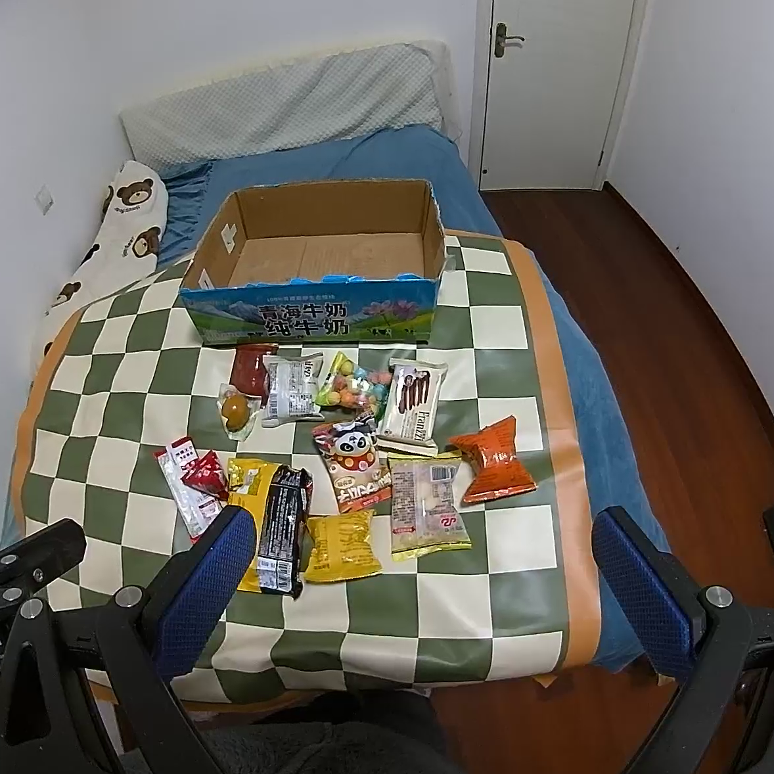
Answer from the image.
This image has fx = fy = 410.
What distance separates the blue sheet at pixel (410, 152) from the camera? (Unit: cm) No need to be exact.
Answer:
146 centimetres
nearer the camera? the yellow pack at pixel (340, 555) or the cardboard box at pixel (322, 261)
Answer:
the yellow pack
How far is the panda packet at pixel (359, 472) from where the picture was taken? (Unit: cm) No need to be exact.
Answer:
50 centimetres
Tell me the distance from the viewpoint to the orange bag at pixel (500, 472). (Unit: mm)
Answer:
474 millimetres
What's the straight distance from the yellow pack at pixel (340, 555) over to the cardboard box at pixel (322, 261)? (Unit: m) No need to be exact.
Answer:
0.46 metres
